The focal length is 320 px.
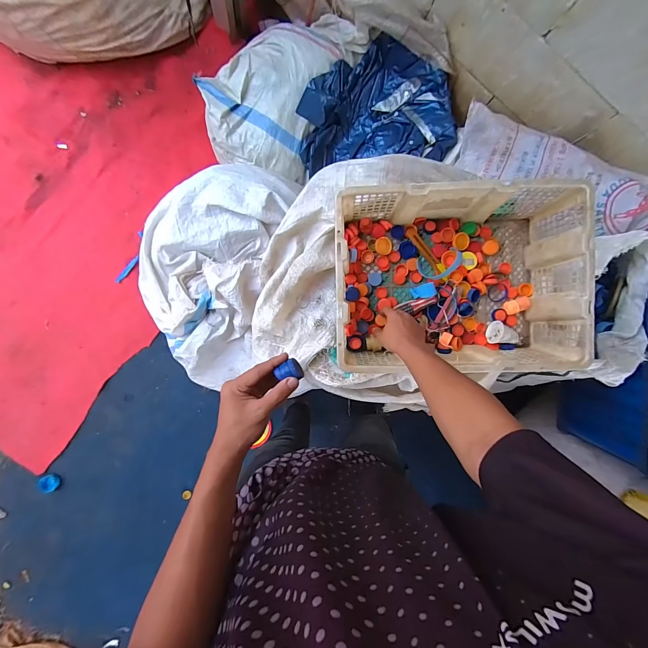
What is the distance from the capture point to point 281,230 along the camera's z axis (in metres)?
0.754

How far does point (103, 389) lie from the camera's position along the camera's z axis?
126.9 centimetres

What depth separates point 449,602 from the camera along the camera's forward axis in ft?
0.755

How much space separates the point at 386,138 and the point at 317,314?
77.1cm

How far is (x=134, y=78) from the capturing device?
4.434 ft

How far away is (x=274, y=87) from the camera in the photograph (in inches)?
42.28

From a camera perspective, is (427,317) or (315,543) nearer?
(315,543)

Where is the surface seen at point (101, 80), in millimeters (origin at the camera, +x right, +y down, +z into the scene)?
(-927, -1013, 1348)

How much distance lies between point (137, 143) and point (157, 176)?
0.586ft

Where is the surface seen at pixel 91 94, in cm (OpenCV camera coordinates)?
(-95.8, -94.6, 133.2)

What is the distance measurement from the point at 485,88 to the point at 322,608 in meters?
1.392

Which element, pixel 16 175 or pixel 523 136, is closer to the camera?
pixel 523 136

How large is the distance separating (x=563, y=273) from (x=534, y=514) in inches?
22.83

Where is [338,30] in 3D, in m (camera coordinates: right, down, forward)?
(0.054, -1.060, 1.172)

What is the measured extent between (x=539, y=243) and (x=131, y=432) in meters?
1.545

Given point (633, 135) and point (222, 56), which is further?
point (222, 56)

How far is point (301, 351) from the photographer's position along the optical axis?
0.757 metres

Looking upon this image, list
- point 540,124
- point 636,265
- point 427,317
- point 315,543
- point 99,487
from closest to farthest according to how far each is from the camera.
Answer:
point 315,543, point 427,317, point 636,265, point 540,124, point 99,487

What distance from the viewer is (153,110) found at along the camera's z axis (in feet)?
4.399

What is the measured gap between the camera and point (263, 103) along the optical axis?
109.1 cm

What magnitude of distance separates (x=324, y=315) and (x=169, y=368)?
881mm

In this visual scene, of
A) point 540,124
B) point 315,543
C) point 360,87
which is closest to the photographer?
point 315,543

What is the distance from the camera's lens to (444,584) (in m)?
0.247
